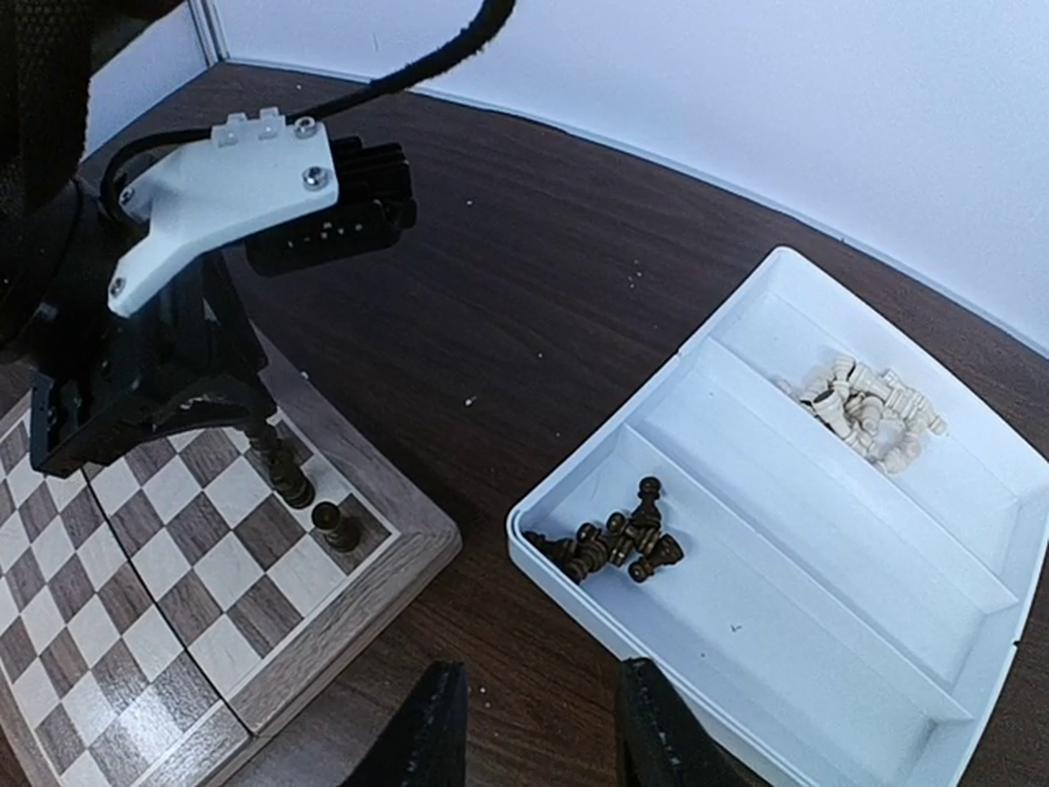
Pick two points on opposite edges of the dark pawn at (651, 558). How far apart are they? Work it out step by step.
Physical size ≈ 2.8 cm
Opposite edges: (628, 572), (678, 544)
Size in pixels = √((678 − 628)² + (572 − 544)²) = 57 px
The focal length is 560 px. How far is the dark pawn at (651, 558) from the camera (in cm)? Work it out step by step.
Distance from the camera = focal length × physical size / size in pixels = 560 × 2.8 / 57 = 27.5 cm
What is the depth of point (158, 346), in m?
0.13
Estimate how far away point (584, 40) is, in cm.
42.4
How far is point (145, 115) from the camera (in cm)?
51.7
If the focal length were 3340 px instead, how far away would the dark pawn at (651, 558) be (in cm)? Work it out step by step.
Distance from the camera = focal length × physical size / size in pixels = 3340 × 2.8 / 57 = 164.1 cm
